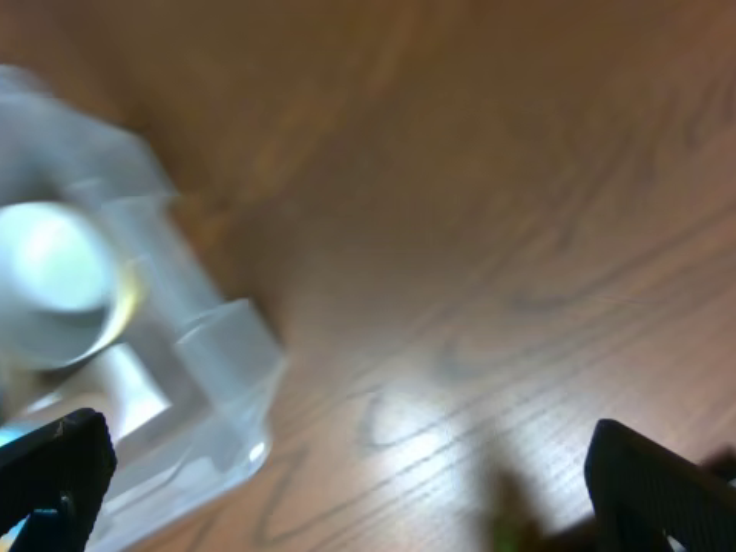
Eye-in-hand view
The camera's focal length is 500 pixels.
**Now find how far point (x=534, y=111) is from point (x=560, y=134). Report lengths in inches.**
The distance from point (x=560, y=134) to point (x=534, y=111) is 1.0in.

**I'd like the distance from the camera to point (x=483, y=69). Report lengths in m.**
Point (x=483, y=69) is at a depth of 0.362m.

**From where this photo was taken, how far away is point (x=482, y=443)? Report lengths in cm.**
Point (x=482, y=443) is at a depth of 41.1cm.

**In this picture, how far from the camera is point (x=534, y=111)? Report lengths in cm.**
In camera coordinates, point (x=534, y=111) has a depth of 36.3cm.

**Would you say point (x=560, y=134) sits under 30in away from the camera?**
Yes

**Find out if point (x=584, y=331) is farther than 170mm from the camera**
Yes

